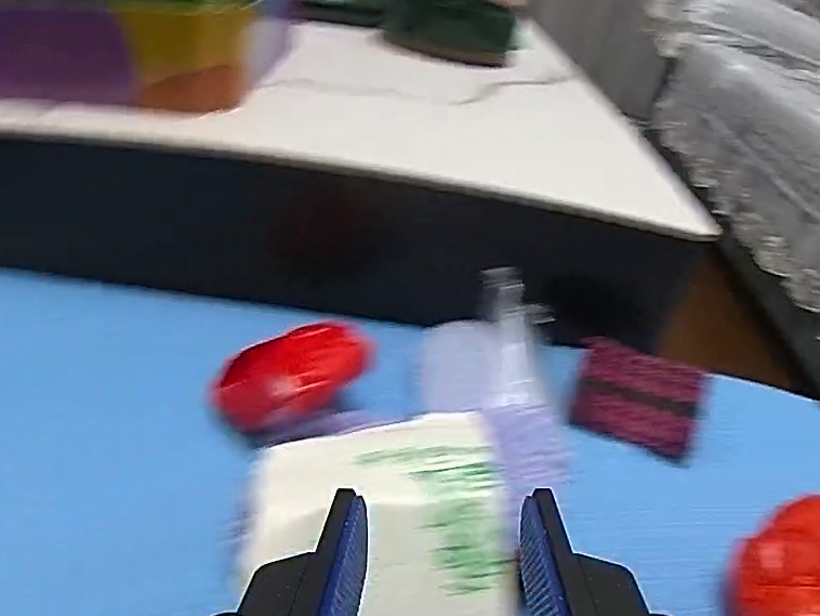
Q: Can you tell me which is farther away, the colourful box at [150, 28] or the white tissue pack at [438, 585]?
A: colourful box
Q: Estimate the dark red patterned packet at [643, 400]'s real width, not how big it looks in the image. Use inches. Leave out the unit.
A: 1.9
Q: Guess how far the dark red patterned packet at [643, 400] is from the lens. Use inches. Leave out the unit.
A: 14.1
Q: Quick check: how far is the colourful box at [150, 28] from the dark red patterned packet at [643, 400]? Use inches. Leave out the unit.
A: 13.6
